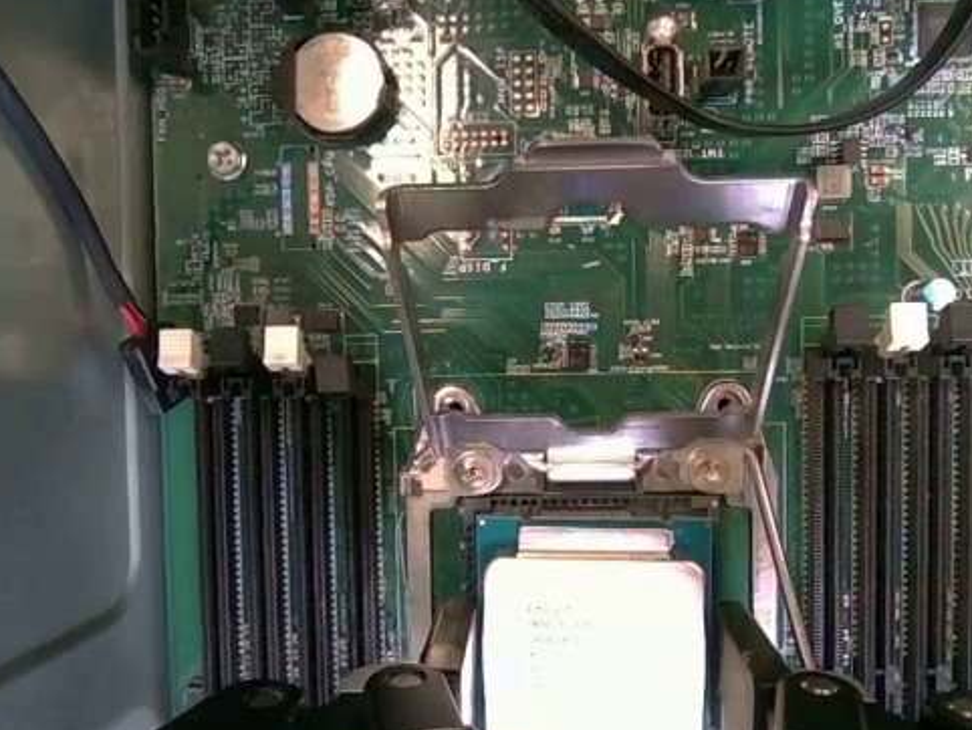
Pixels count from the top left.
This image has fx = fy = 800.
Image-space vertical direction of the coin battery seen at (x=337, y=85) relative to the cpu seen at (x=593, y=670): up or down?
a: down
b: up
b
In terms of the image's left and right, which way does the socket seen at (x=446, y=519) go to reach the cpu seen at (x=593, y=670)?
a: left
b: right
b
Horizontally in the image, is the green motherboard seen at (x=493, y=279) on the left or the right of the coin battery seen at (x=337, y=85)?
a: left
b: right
b
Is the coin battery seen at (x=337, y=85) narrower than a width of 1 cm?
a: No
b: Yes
a
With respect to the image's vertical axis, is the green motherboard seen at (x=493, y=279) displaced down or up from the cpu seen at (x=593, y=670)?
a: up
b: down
a
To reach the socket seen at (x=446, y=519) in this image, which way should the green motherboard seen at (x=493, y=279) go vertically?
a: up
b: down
b
